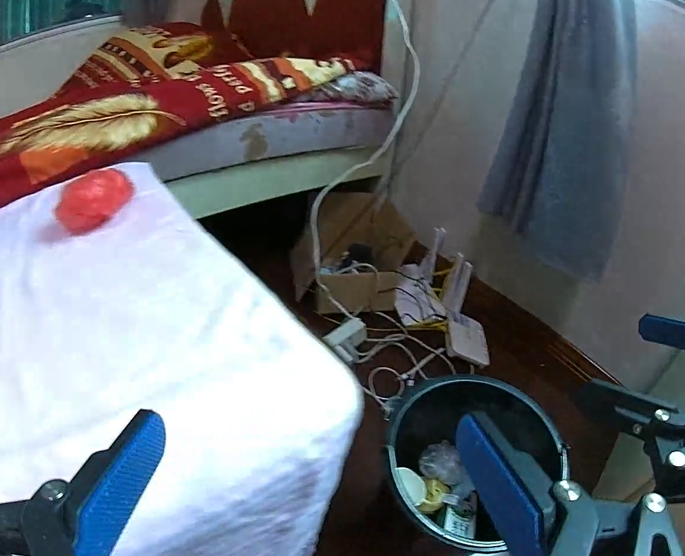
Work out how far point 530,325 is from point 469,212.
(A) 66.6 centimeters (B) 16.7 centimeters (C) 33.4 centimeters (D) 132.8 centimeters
(C) 33.4 centimeters
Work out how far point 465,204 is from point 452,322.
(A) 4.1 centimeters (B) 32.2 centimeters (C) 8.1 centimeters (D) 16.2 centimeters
(B) 32.2 centimeters
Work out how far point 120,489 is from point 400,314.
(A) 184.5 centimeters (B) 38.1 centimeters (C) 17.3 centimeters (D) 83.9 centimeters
(D) 83.9 centimeters
